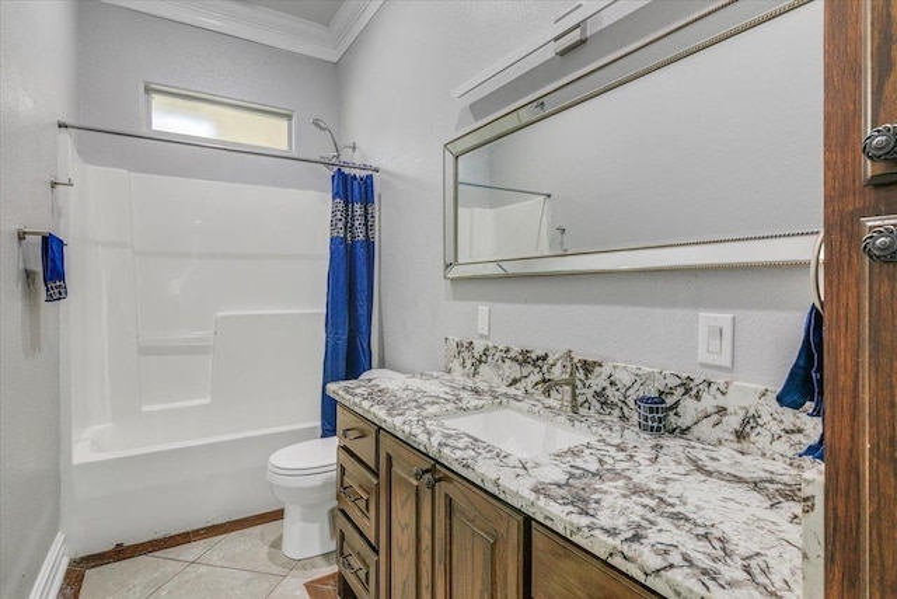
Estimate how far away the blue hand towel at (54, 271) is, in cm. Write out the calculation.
Edge pixels: (51, 232), (55, 301)
Actual span ≈ 26.7 cm
Apparent span = √((55 − 51)² + (301 − 232)²) = 69 px
Focal length ≈ 440 px
Depth = focal length × actual span ÷ apparent span = 440 × 26.7 ÷ 69 = 170.3 cm
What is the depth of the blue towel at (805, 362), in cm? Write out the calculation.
Edge pixels: (817, 308), (786, 408)
Actual span ≈ 18.5 cm
Apparent span = √((817 − 786)² + (408 − 308)²) = 105 px
Depth = focal length × actual span ÷ apparent span = 440 × 18.5 ÷ 105 = 77.5 cm
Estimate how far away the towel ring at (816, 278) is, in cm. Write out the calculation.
Edge pixels: (820, 231), (820, 313)
Actual span ≈ 10.1 cm
Apparent span = 313 − 231 = 82 px
Depth = focal length × actual span ÷ apparent span = 440 × 10.1 ÷ 82 = 54.2 cm
